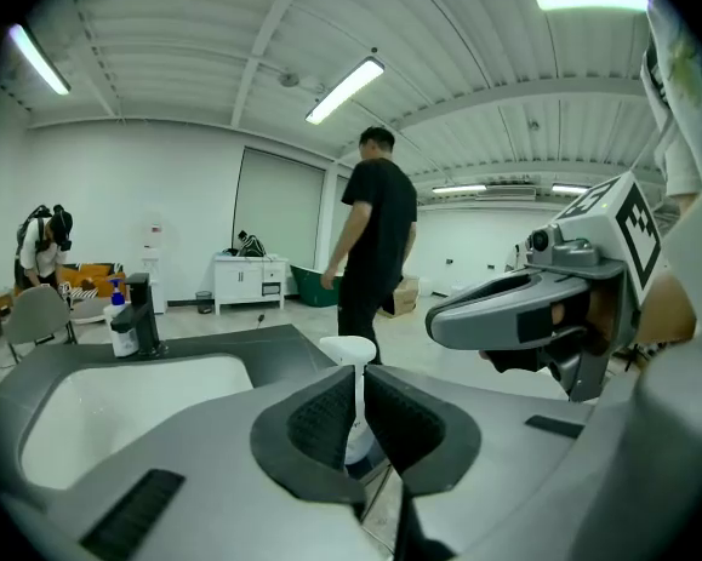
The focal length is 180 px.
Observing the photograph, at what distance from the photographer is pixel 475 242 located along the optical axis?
4.340 meters

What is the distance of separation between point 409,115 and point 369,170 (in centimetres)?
228.4

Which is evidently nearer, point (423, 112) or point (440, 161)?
point (423, 112)

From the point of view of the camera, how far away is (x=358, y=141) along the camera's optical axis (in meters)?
2.928

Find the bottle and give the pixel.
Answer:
(347,353)

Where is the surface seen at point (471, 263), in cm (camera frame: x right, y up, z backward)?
(330.4, 46.3, -447.9)

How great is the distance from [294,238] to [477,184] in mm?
4020

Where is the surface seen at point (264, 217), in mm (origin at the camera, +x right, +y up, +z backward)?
(-1552, 1128, -3040)

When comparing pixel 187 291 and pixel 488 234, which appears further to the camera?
pixel 488 234

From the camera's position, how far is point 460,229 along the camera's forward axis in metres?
4.620

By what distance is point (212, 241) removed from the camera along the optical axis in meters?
2.510

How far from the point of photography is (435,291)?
5237 millimetres

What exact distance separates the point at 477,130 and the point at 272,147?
343.4 centimetres

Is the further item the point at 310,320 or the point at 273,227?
the point at 273,227

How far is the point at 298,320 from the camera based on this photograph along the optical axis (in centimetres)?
258.3

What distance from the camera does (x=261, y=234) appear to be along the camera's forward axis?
3.057 metres

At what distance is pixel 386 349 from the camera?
6.708 feet

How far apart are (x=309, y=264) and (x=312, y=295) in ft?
2.903
